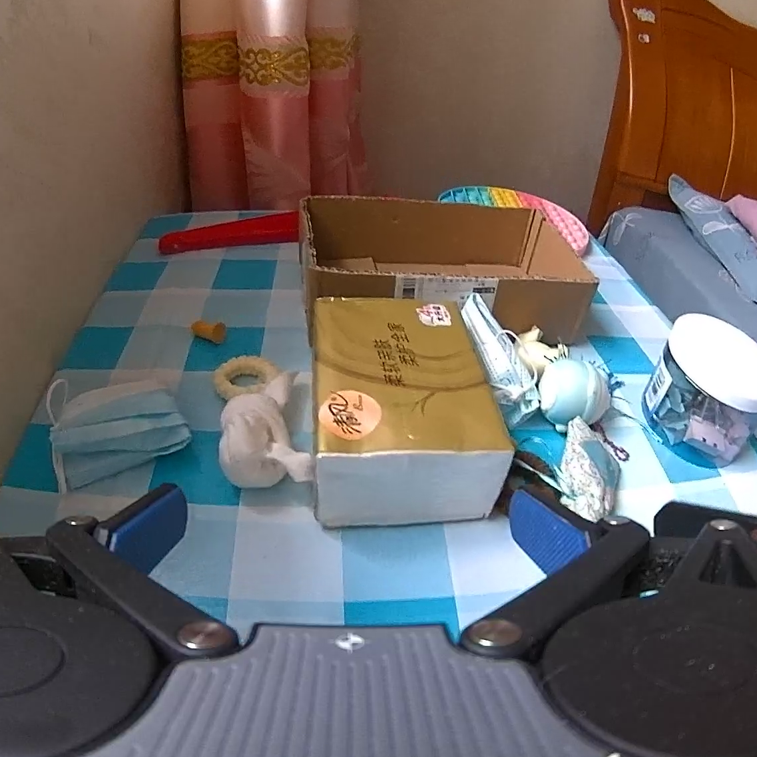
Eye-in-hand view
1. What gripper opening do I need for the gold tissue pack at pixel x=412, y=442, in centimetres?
About 8.9 centimeters.
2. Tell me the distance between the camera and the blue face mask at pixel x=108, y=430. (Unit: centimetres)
Somewhere near 25.3 centimeters.
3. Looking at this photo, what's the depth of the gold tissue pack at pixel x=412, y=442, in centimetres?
21.9 centimeters or so.
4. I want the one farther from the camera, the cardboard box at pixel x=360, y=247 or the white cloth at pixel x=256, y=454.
I'd go with the cardboard box.
